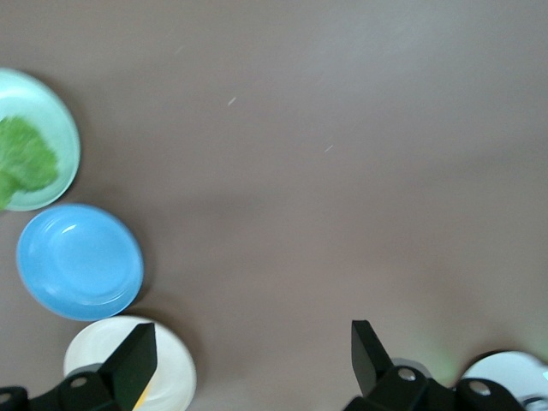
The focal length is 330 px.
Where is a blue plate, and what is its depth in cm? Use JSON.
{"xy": [79, 257], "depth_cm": 55.2}
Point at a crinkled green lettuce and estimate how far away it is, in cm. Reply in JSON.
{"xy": [27, 160], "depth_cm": 49.6}
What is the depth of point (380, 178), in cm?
51.3
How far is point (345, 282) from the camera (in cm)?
55.8
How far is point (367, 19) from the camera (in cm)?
45.7
